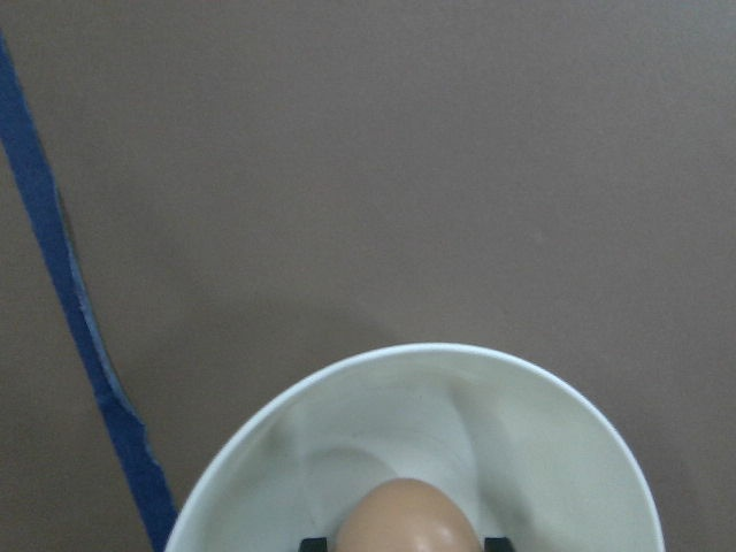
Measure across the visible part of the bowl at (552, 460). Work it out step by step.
Real size ≈ 10.2 cm
Edges: (223, 447), (627, 447)
Size in the image = 627 - 223 = 404 px
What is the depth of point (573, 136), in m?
0.182
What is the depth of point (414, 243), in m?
0.171
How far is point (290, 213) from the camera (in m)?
0.165
